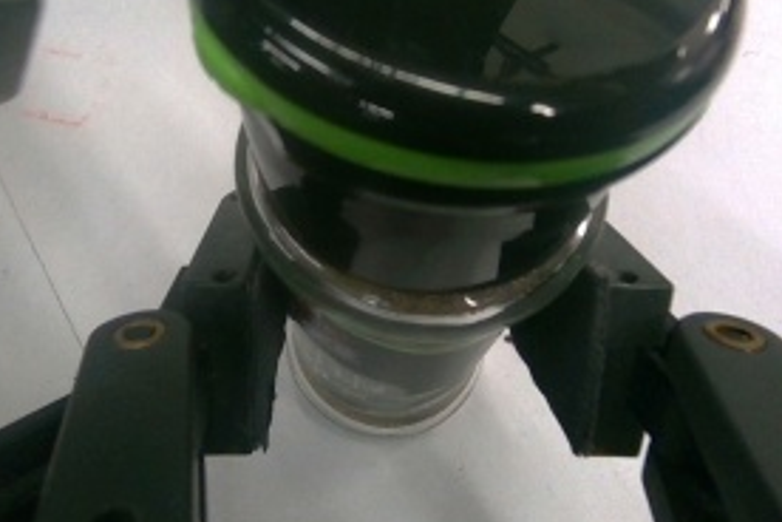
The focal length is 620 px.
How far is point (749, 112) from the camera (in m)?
0.167
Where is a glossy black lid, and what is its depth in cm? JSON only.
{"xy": [468, 7], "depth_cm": 3.6}
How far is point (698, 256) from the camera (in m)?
0.147
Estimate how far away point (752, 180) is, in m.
0.157
